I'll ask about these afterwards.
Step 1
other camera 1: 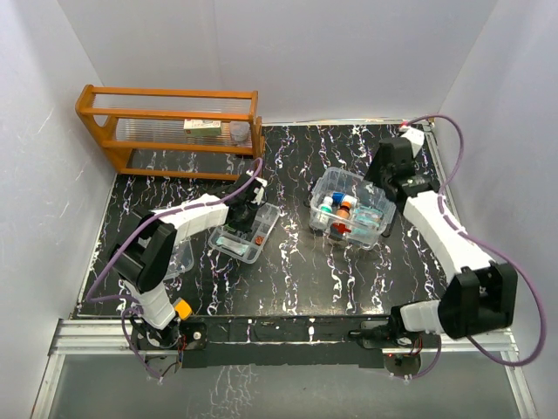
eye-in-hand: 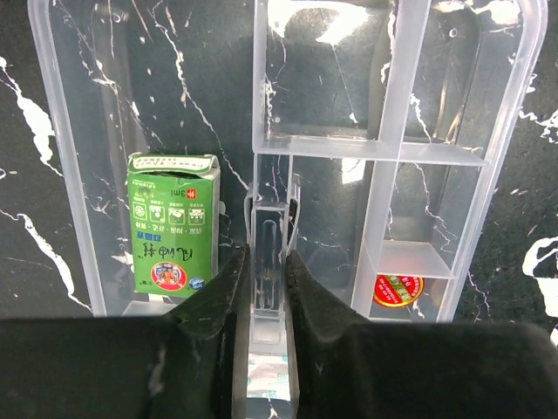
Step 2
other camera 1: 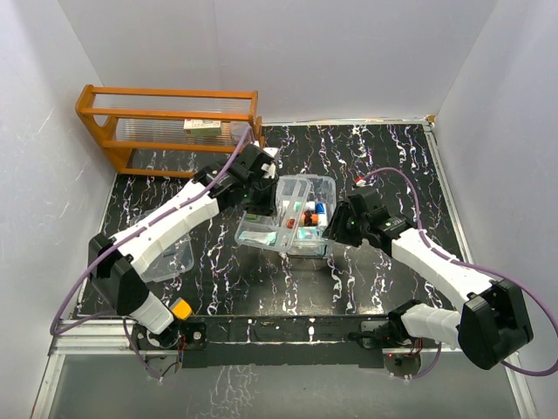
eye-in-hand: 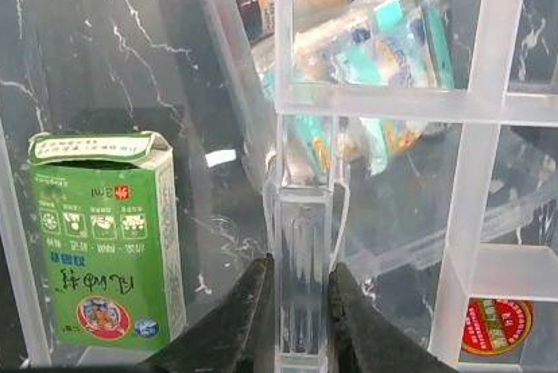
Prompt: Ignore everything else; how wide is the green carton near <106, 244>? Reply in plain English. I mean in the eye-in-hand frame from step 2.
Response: roughly 4 cm

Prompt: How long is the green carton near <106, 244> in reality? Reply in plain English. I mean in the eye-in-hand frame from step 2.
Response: I'd guess 7 cm.

